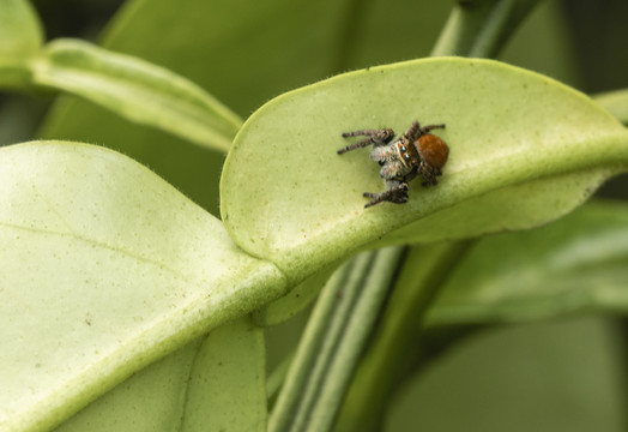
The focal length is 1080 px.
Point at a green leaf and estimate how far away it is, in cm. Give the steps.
Location: (137, 93)
Edges: (43, 57), (235, 131)
Apparent size = sqrt((235 - 43)**2 + (131 - 57)**2) = 206 px
Physical size ~ 1.9 cm
Depth = focal length * physical size / apparent size = 1080 * 1.9 / 206 = 10.0 cm
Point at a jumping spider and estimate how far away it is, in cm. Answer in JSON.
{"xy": [402, 159], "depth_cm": 8.2}
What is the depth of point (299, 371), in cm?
9.0
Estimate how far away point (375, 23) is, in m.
0.133
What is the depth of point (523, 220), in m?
0.087
